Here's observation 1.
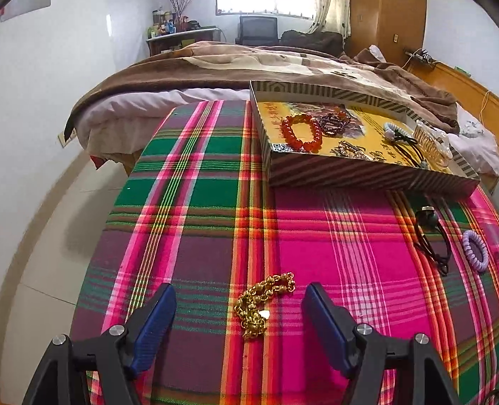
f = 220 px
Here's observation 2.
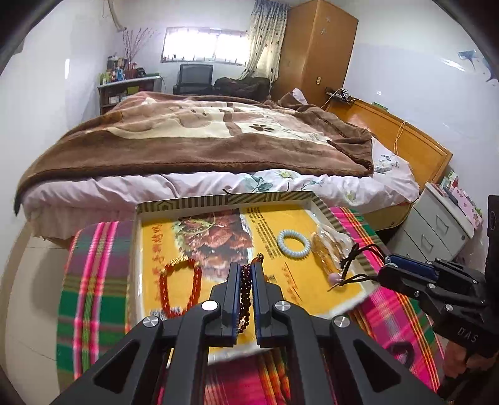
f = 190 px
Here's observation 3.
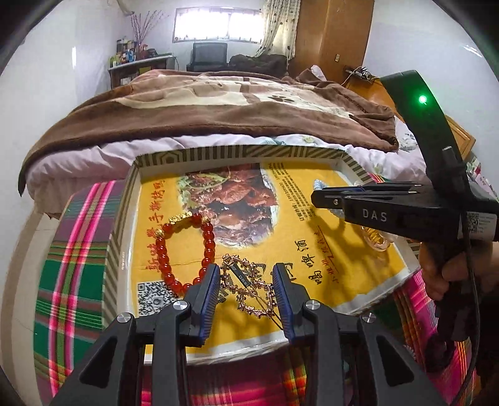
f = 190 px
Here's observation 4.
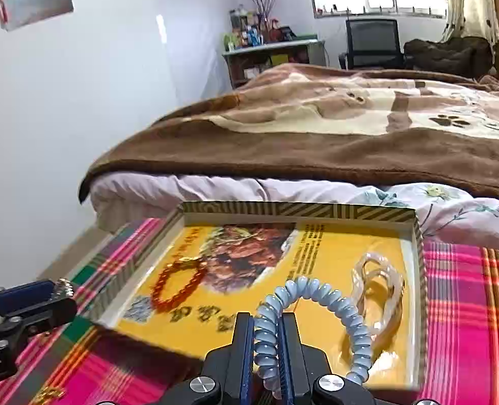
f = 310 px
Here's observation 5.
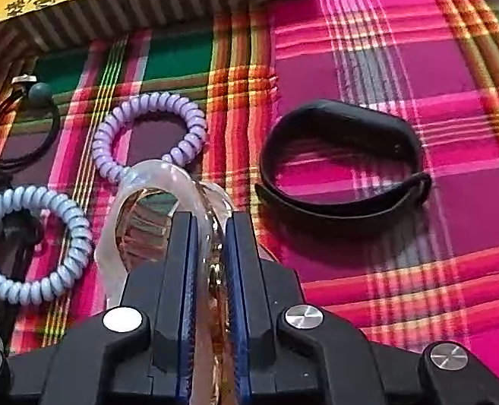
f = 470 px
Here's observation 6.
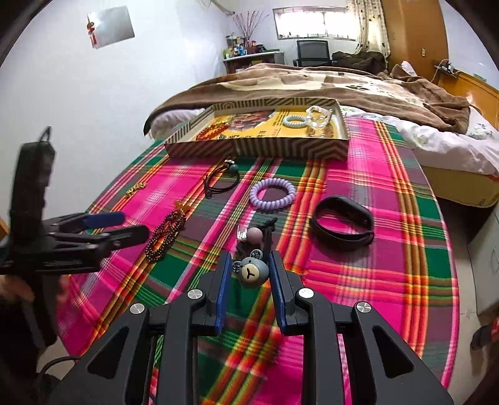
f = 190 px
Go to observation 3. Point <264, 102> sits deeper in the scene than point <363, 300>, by 50.9 cm.
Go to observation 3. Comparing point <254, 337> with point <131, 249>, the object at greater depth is point <131, 249>.
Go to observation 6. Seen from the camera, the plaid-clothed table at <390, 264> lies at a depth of 13.4 cm.
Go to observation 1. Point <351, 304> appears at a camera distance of 11.2 cm.
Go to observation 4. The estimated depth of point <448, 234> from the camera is 44.1 cm.
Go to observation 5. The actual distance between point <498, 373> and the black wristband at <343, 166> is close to 10.3 cm.
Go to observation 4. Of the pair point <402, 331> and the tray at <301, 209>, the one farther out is the tray at <301, 209>.
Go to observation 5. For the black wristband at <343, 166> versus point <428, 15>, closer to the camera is the black wristband at <343, 166>.
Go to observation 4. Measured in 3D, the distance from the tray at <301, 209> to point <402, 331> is 20.3 cm.
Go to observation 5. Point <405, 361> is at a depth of 7.9 cm.
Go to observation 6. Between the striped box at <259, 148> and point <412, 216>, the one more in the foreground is point <412, 216>.
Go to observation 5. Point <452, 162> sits 18.1 cm from the camera.
